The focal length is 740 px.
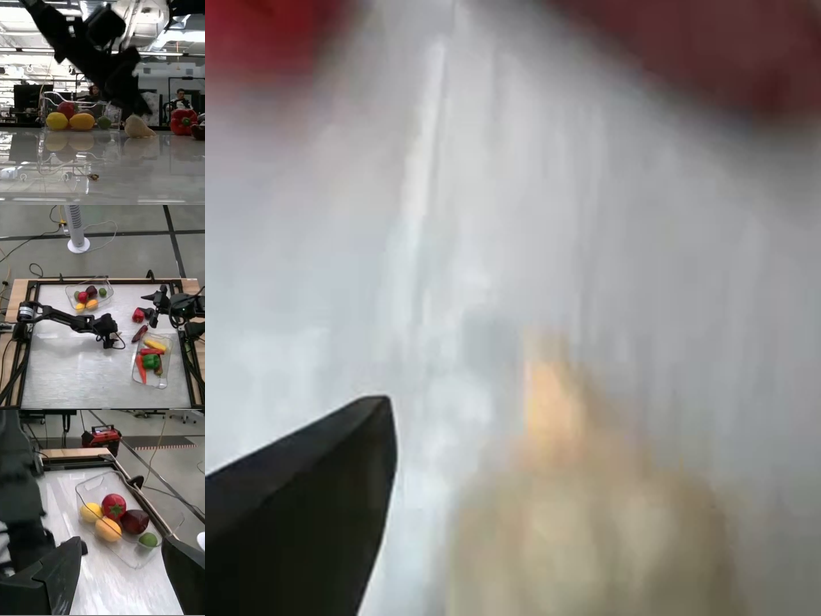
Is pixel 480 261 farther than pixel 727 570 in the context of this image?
Yes

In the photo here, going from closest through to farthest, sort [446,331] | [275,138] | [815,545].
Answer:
[815,545] < [446,331] < [275,138]

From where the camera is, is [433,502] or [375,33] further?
[375,33]

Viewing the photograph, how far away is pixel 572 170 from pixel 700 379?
61 mm

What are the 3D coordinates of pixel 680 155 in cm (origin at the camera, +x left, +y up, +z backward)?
(-4.1, 3.8, -18.0)

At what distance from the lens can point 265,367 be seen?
167 millimetres

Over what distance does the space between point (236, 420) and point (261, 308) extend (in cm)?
2.6

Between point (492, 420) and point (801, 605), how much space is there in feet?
0.228

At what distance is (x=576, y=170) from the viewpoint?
0.595ft

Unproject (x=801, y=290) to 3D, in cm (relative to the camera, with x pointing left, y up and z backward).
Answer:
(-6.4, 0.4, -16.0)

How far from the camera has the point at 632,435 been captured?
0.494 ft

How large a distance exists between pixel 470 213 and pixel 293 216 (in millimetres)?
43

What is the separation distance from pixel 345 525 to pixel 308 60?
15.2cm

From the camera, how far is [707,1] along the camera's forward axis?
6.31 inches

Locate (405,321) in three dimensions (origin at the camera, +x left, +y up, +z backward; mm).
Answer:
(24, -3, -168)

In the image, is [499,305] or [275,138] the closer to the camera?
[499,305]

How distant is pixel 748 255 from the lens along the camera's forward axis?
166mm

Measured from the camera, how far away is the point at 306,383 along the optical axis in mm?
164

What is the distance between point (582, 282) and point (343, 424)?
82 mm

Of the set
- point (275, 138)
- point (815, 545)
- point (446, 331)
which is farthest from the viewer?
point (275, 138)

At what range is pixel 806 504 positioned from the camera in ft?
0.460

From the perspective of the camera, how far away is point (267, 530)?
7.5 centimetres

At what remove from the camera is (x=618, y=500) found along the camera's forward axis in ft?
0.476
